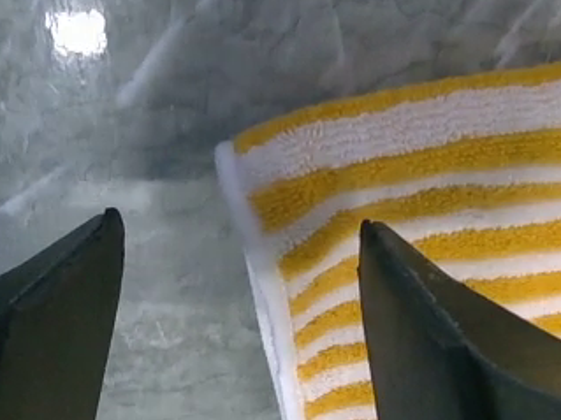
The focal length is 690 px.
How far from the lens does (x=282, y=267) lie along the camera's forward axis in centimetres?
16.6

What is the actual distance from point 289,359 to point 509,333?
10.2cm

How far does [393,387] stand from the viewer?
0.371 ft

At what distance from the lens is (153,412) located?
0.703 feet

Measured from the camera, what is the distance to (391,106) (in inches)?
5.87

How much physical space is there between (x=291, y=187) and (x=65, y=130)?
0.053 meters

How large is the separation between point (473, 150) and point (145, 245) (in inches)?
3.31

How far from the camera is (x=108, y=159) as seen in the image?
0.161m

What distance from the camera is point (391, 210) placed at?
16.1cm

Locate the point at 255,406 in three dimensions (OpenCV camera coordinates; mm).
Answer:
(-8, 59, 214)

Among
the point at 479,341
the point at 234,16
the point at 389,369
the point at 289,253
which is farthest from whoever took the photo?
the point at 289,253

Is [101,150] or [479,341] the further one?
[101,150]

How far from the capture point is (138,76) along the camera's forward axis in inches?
5.87

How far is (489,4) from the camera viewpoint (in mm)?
142

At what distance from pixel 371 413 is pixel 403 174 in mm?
80

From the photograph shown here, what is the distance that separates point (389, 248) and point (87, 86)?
76mm

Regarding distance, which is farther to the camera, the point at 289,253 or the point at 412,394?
the point at 289,253

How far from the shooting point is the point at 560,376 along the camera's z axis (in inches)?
2.78

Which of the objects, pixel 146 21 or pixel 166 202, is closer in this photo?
pixel 146 21

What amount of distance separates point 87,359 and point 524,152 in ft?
0.334

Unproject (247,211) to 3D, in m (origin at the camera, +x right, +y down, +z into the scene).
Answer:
(-0.008, 0.000, 0.158)

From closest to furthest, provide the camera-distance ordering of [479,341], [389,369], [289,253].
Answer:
[479,341] < [389,369] < [289,253]

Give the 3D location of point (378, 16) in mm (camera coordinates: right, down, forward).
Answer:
(21, -41, 143)
